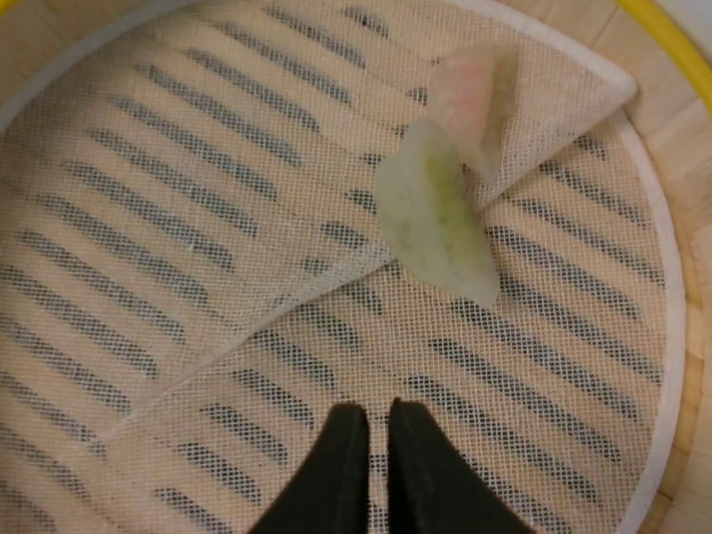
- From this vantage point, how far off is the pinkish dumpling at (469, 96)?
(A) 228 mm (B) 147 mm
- A
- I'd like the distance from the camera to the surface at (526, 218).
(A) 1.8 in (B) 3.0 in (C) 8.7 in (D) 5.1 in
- C
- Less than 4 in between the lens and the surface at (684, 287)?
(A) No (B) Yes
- A
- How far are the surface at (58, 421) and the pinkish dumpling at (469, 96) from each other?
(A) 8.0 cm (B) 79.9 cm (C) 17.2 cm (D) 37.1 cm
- C
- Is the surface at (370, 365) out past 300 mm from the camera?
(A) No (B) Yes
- A
